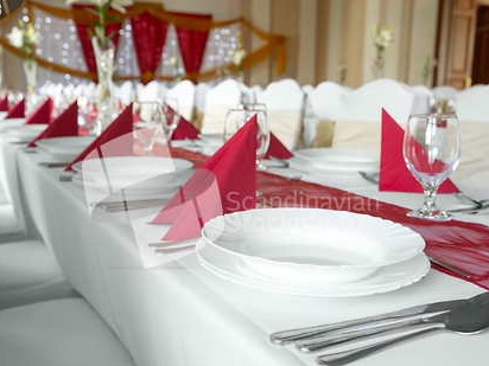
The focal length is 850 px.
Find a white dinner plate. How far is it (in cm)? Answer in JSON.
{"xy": [350, 289], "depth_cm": 86.5}
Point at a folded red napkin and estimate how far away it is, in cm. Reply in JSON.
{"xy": [215, 187], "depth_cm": 113.4}
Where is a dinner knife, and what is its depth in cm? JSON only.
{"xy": [360, 321], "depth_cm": 82.8}
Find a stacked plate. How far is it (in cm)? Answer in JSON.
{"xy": [312, 251], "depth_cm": 100.3}
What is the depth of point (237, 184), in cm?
116.1
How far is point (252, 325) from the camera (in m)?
0.837
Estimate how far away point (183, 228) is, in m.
1.084
